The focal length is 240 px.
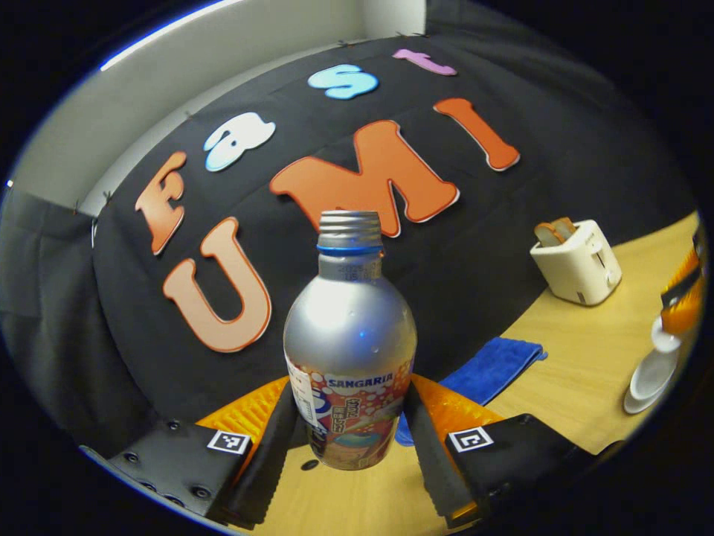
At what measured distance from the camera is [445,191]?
52.5 centimetres

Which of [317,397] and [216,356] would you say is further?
[216,356]

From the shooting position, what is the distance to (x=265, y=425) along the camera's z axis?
0.075 meters

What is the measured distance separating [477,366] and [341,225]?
1.707 feet

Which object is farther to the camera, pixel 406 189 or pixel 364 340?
pixel 406 189

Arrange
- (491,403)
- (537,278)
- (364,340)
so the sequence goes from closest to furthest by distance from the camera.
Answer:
(364,340), (491,403), (537,278)

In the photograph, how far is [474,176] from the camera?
54.4 centimetres

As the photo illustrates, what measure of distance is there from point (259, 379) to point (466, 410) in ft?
1.772

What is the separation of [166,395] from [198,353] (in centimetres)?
20.4

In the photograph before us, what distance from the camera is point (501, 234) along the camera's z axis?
0.542 meters

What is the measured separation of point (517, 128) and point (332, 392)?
2.697 ft

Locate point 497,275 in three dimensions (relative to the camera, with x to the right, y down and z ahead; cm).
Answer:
(35.8, 1.9, 53.1)

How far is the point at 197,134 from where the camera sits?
619 millimetres

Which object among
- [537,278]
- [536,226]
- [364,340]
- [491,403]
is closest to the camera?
[364,340]

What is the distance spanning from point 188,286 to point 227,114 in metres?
0.733

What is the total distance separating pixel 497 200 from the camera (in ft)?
1.764

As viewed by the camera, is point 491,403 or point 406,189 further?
point 406,189

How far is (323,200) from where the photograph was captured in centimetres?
50.5

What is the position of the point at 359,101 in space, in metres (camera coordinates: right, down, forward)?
(0.016, -0.578, 0.559)

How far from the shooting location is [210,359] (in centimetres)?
48.0

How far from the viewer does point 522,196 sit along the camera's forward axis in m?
0.505

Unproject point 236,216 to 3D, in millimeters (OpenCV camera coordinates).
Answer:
(-299, -148, 524)

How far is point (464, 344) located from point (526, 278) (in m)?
0.278
